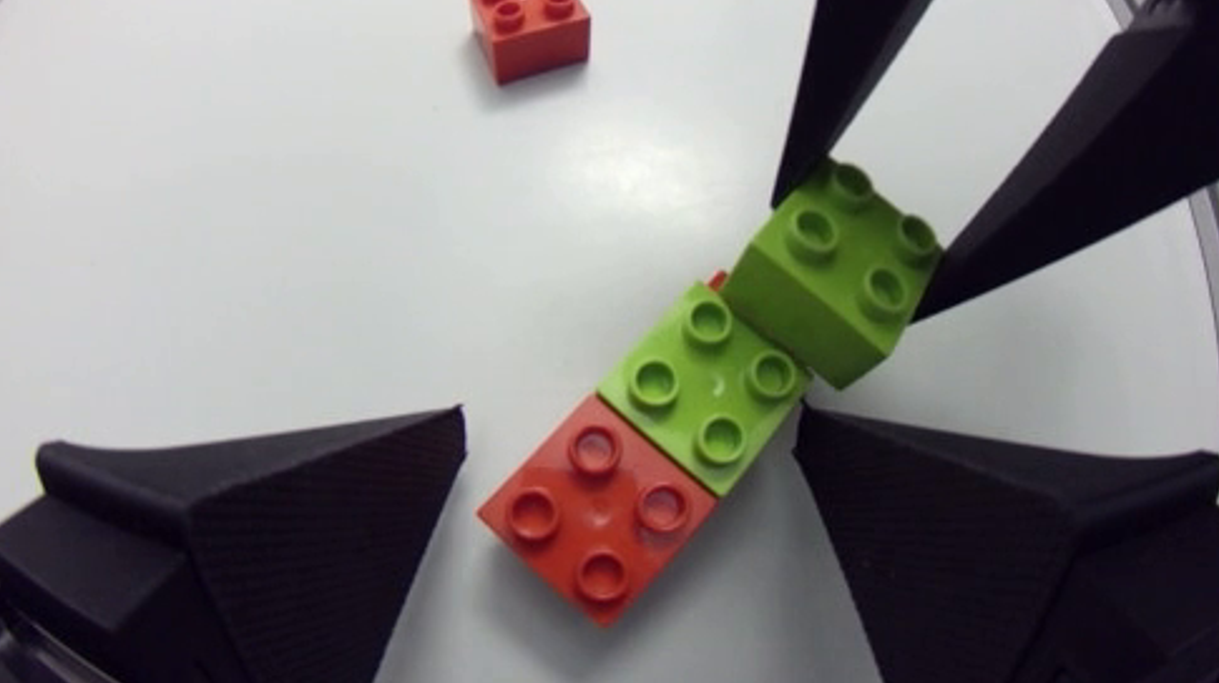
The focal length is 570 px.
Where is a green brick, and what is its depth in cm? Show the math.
Pixel: (707, 387)
Edges: (648, 336), (766, 438)
Size in pixels = √((766 − 648)² + (438 − 336)²) = 156 px
Real size ≈ 2.9 cm
Distance from the camera = focal length × real size ÷ size in pixels = 570 × 2.9 ÷ 156 = 10.6 cm
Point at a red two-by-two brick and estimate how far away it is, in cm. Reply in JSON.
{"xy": [534, 23], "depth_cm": 15.6}
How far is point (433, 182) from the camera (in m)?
0.152
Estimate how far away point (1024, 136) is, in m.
0.185
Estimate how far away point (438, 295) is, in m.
0.138
